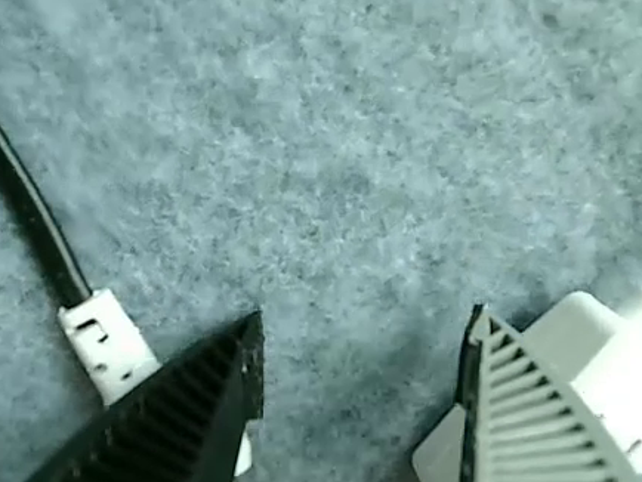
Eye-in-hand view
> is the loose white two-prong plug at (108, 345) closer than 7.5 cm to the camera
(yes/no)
No.
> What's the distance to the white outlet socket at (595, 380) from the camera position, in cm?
Approx. 12.8 cm.
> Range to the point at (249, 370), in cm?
Approx. 11.8 cm.
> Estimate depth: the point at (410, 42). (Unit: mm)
Approx. 127 mm.
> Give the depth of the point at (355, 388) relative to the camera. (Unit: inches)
Approx. 5.5 in.
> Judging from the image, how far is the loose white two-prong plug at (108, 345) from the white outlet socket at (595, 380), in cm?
Approx. 9.1 cm.
